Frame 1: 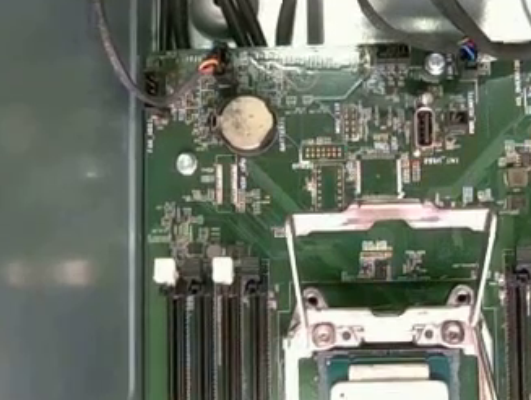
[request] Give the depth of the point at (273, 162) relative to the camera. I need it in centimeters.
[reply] 24.5 cm
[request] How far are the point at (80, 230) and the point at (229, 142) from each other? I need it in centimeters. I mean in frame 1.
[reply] 6.5 cm
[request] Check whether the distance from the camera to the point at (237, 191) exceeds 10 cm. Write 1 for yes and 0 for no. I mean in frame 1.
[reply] 1
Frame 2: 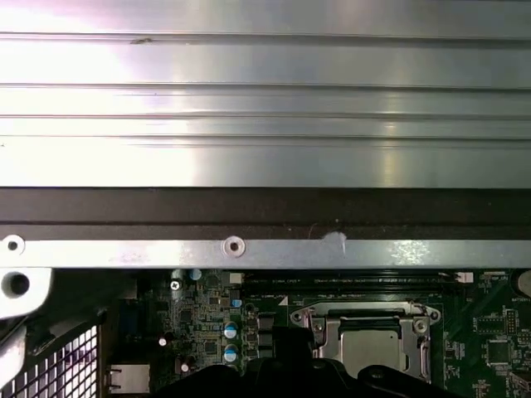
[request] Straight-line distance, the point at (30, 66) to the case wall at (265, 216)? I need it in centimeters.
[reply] 26.7 cm
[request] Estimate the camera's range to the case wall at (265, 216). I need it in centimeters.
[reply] 7.4 cm
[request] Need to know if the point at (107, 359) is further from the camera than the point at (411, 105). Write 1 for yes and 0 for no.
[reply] 0
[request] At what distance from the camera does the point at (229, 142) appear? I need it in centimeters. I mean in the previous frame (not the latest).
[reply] 24.1 cm
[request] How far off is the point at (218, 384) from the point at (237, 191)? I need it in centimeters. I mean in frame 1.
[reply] 7.2 cm
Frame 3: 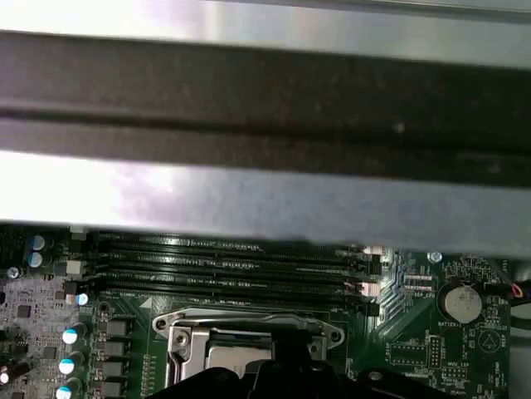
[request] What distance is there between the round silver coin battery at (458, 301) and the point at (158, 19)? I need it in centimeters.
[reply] 24.8 cm
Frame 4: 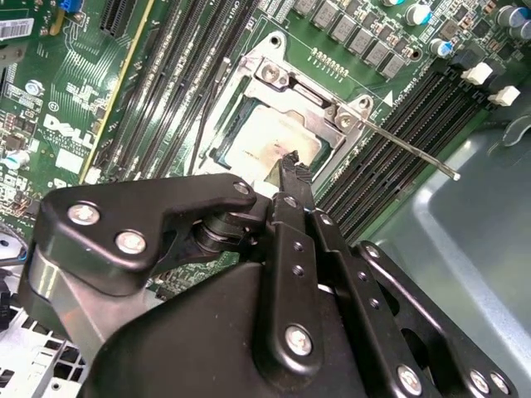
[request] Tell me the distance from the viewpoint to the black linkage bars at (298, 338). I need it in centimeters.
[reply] 6.4 cm
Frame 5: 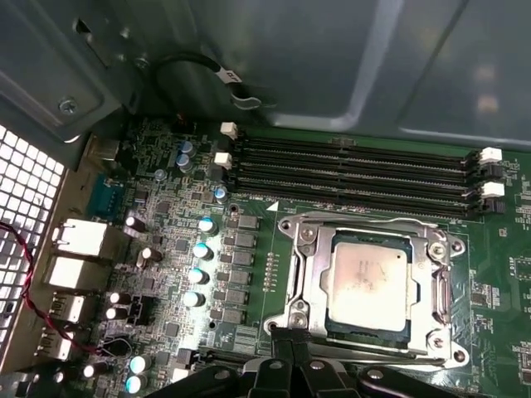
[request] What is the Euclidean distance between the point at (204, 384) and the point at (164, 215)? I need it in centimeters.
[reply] 12.1 cm
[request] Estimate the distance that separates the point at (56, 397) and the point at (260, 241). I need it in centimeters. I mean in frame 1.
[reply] 9.0 cm
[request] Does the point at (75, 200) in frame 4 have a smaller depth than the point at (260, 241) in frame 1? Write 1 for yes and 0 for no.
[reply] 1
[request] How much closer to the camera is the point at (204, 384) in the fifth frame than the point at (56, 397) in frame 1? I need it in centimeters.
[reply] 9.0 cm
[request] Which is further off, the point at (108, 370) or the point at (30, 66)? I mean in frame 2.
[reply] the point at (30, 66)
